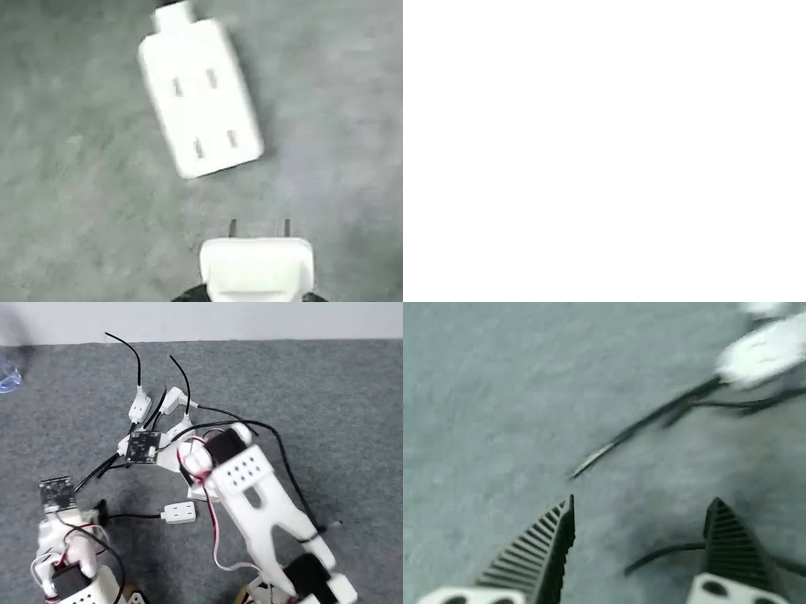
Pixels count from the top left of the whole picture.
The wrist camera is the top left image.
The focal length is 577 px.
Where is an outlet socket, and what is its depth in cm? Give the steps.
Pixel: (202, 114)
Edge pixels: (169, 5), (224, 168)
Apparent size = sqrt((224 - 169)^2 + (168 - 5)^2) = 172 px
Physical size ≈ 6.1 cm
Distance from the camera = focal length * physical size / apparent size = 577 * 6.1 / 172 = 20.5 cm
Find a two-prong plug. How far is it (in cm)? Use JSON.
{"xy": [257, 271], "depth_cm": 12.7}
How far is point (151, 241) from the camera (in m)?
0.242
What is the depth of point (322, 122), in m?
0.241
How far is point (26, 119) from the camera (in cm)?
21.1
